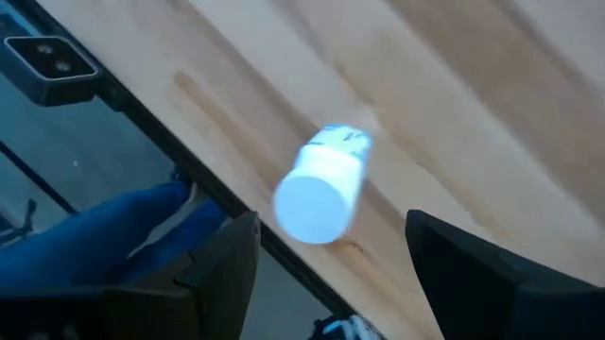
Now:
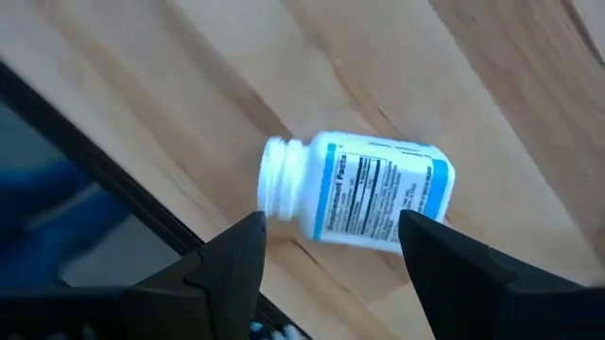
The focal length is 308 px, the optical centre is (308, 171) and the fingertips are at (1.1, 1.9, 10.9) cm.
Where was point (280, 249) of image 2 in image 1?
[343, 252]
